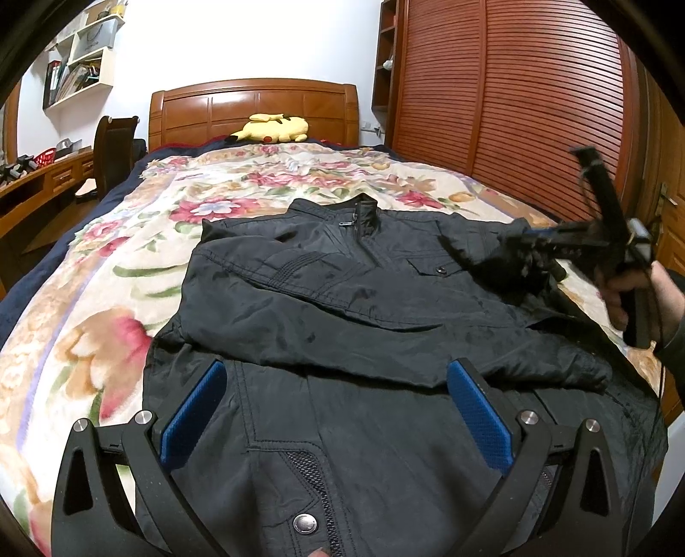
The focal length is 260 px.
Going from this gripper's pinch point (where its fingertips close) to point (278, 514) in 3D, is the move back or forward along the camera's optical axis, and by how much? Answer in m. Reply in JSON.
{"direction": "back", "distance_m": 0.030}

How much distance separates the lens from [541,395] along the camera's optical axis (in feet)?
0.508

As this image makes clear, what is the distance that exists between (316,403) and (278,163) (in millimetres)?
994

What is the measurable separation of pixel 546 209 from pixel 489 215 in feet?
1.218

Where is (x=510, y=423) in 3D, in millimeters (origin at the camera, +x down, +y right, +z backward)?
(41, 54, -61)

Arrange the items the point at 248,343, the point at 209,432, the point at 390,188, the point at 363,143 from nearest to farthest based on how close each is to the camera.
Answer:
the point at 209,432
the point at 248,343
the point at 390,188
the point at 363,143

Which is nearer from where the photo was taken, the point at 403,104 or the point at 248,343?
the point at 248,343

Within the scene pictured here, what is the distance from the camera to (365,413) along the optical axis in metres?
0.161

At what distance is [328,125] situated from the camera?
57.75 inches

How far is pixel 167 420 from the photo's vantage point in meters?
0.063

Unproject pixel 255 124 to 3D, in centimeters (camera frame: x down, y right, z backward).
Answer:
(-89.7, -43.9, -119.6)

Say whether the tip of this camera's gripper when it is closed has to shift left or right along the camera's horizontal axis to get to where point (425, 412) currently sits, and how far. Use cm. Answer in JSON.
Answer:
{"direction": "right", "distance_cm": 6.1}

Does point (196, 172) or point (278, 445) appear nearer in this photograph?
point (278, 445)

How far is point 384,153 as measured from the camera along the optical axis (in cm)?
135.7

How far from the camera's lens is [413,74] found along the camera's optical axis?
1.071m

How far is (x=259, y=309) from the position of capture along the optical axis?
0.750 ft

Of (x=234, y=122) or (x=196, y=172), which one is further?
(x=234, y=122)

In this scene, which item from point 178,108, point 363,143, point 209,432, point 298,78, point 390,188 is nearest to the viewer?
point 209,432

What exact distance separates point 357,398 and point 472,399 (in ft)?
0.328

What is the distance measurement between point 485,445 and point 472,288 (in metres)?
0.270

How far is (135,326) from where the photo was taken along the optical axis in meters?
0.208

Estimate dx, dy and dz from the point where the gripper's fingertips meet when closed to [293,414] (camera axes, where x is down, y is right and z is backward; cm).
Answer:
(4.6, -2.7, -2.8)

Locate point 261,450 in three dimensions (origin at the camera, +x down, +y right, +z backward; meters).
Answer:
(0.096, -0.045, -0.134)

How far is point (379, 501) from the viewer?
0.109 meters

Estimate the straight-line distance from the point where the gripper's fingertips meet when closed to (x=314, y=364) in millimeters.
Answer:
65

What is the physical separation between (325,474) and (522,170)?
107.2 cm

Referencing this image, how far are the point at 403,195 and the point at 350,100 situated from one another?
1289 millimetres
